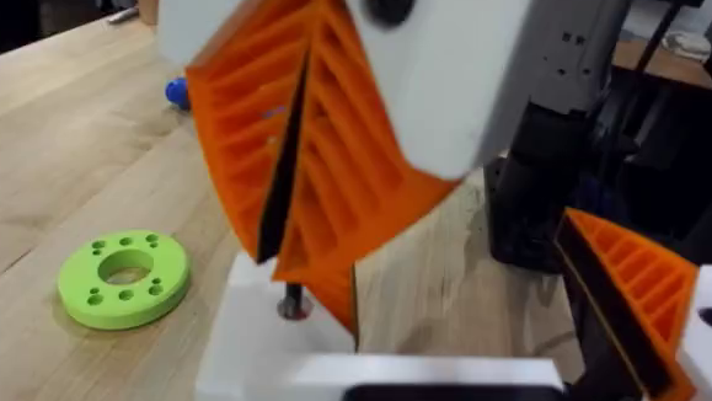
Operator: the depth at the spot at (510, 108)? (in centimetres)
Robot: 9.5
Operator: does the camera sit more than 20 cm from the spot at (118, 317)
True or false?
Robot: true
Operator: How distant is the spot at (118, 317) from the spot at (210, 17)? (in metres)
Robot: 0.256
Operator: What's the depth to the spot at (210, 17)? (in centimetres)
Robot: 12.1
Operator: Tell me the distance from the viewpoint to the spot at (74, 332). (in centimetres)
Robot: 30.7
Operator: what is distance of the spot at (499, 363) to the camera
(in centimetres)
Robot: 10.3
